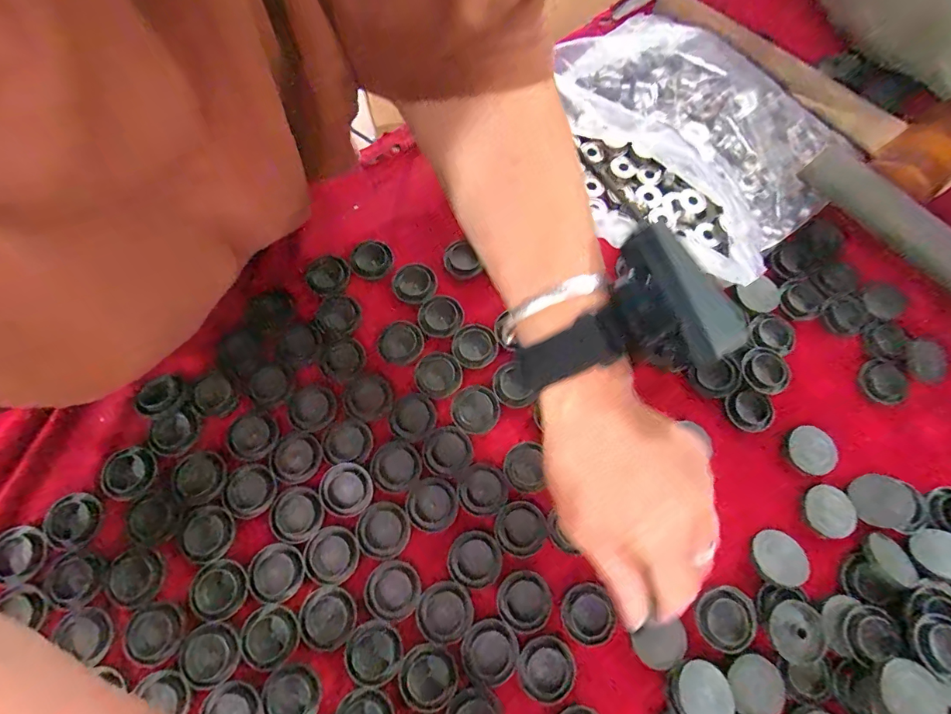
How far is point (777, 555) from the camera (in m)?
0.280
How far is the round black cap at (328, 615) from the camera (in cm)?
26.5
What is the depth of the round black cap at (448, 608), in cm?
26.8
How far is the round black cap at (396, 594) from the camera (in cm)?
27.0
